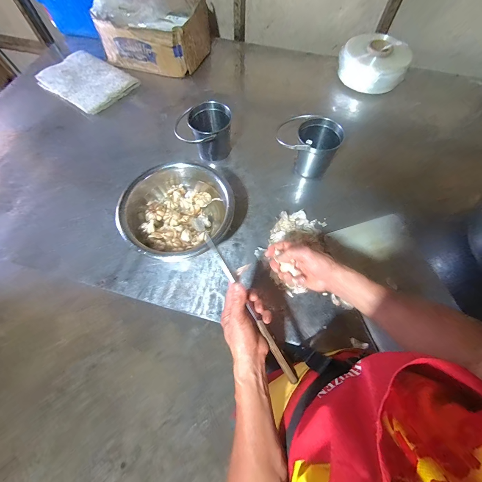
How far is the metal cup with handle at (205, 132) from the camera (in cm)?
76.2
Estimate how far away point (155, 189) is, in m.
0.606
